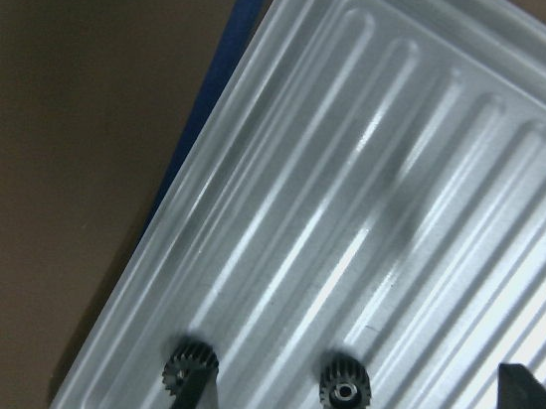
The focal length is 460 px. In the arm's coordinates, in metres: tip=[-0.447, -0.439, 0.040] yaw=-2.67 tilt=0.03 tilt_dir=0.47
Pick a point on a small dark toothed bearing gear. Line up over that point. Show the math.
Small dark toothed bearing gear: pixel (345, 389)
Spot straight below the gripper: (350, 334)
Gap right in the picture ≈ -0.002 m
Gap up in the picture ≈ -0.022 m
Picture right, in the arm's axes = (cos(yaw), sin(yaw)) = (cos(-2.67), sin(-2.67)) = (-0.891, -0.454)
Picture up, in the arm's axes = (-sin(yaw), cos(yaw)) = (0.454, -0.891)
Move = gap right × picture right + gap up × picture up = -0.002 × (-0.891, -0.454) + (-0.022) × (0.454, -0.891) = (-0.008, 0.021) m
Goal = tip + move = (-0.447, -0.439) + (-0.008, 0.021) = (-0.455, -0.418) m
Length of the move = √((-0.008)² + 0.021²) = 0.022 m
Already lined up (within 0.02 m)? 0.022 ≥ 0.02, so no
